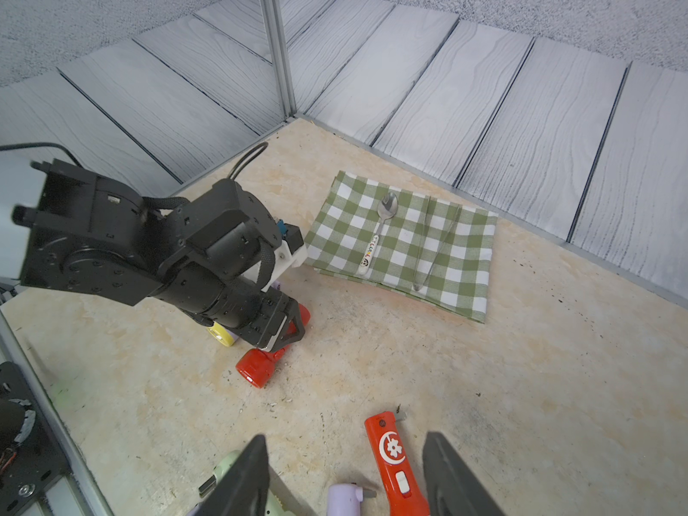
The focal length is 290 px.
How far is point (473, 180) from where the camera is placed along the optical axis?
58.0 centimetres

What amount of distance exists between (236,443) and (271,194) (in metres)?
0.417

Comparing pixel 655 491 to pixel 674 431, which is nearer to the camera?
pixel 655 491

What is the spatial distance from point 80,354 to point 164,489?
235 mm

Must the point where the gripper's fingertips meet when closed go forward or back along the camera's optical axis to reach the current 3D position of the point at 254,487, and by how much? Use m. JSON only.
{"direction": "back", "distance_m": 0.018}

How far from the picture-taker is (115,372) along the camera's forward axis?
0.407 m

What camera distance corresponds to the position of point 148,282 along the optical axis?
22.7 cm

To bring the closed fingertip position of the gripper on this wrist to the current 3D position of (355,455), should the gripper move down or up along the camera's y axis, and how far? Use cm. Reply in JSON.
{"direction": "down", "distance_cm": 16.7}

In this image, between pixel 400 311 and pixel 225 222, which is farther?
pixel 400 311

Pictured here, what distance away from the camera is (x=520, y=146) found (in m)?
0.498

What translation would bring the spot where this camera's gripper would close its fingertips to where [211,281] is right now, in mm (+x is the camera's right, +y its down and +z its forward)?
(-125, -35, 178)

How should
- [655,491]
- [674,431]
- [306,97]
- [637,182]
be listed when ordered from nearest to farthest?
[655,491]
[674,431]
[637,182]
[306,97]

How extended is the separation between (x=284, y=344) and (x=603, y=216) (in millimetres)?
532

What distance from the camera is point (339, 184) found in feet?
1.868

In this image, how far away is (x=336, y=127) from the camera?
29.60 inches

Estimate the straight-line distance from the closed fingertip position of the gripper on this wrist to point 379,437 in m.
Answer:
0.270

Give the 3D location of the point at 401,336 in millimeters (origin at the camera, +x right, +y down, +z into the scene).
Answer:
(85, 109, 420)

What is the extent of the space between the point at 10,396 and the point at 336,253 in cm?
46.9

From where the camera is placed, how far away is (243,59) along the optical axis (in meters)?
0.671

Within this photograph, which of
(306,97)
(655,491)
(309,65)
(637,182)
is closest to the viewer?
(655,491)

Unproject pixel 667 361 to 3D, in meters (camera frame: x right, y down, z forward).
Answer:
(0.449, 0.133, 0.385)

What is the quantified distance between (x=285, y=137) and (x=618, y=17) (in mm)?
589

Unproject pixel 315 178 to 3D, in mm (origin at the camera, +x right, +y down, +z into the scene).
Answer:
(-59, -154, 624)

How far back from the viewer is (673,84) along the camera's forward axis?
13.90 inches

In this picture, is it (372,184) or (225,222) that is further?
(372,184)

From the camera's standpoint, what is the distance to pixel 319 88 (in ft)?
2.368

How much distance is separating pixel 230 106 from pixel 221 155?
0.107 m
